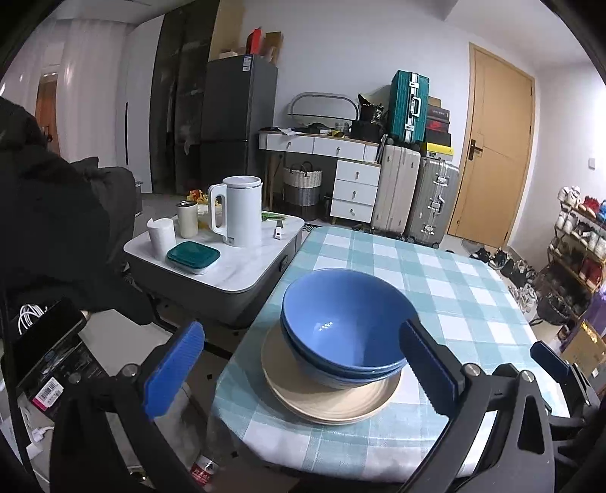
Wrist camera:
In camera coordinates, the point at x=149, y=151 has a depth of 6.9ft.
Depth comparison of the point at x=205, y=237 and the point at x=461, y=130: the farther is the point at x=461, y=130.
The distance between the camera and the point at x=483, y=216 comes out to 6.4ft.
The depth at the point at x=453, y=293 is 1.7ft.
Along the camera's viewing axis, the point at x=287, y=196 is 6.6ft out.
As the crow flies, the point at x=213, y=149 to the point at x=149, y=151 is 3.3ft.
The z-distance from the camera to the point at x=213, y=149 is 6.2ft.
The real-world distance between the point at x=205, y=237 and the point at x=461, y=130 is approximately 7.9ft.
